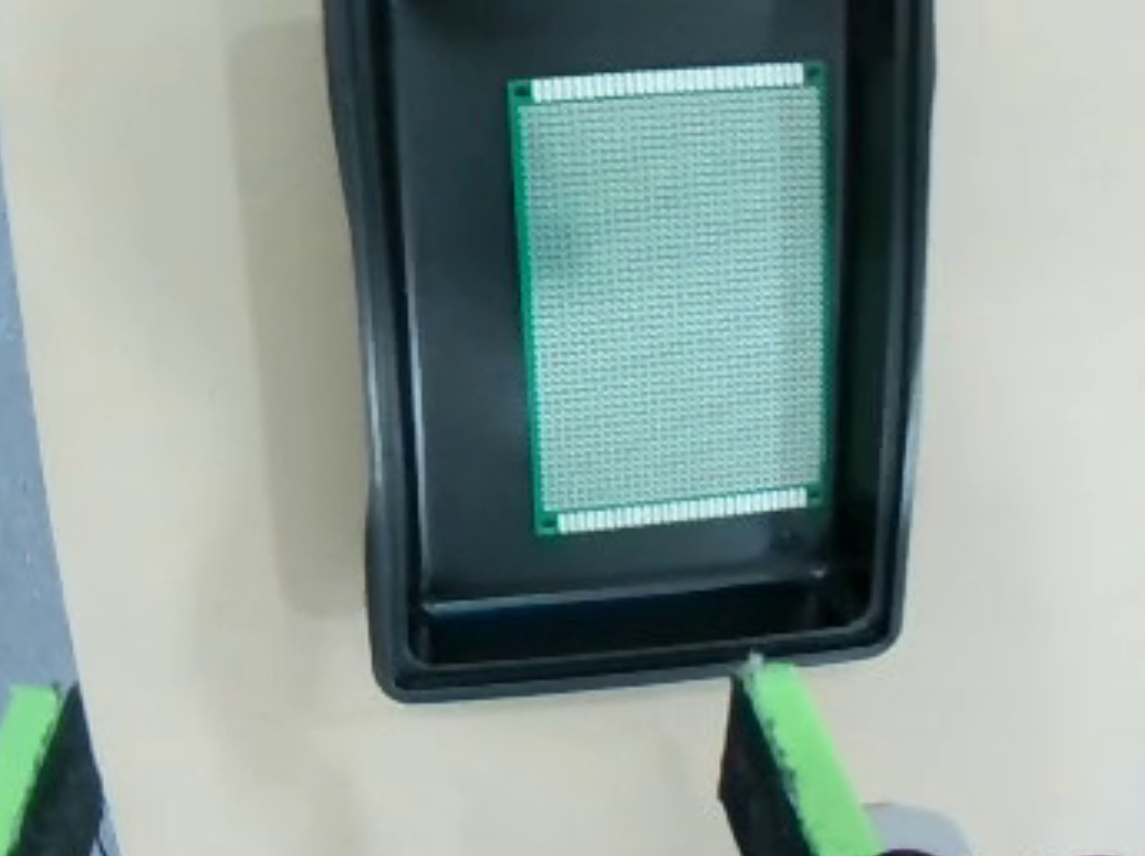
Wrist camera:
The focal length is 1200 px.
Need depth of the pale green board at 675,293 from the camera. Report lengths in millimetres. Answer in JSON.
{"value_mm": 295}

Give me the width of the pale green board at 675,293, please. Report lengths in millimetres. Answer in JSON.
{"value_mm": 81}

